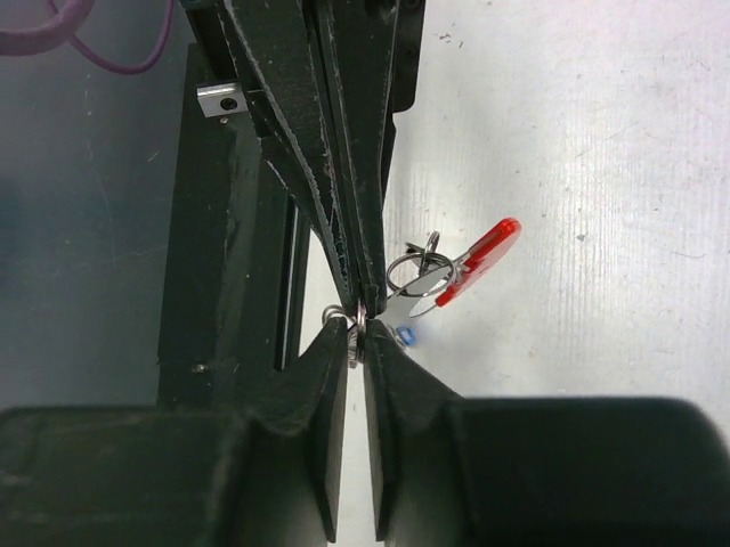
- Tell me the distance between the camera and the spot at (720, 353).
- 11.6 inches.
- Tell me the distance between the camera and the spot at (561, 187).
- 13.2 inches.
- Tell me the distance between the camera and the spot at (221, 287).
- 17.0 inches.
- Tell me the distance between the camera and the spot at (648, 32).
- 12.7 inches.
- Tell me the distance between the camera and the spot at (440, 70).
- 14.7 inches.
- Tell me the distance between the camera and the spot at (504, 394).
- 13.4 inches.
- Range to the spot at (554, 519)?
- 1.1 inches.
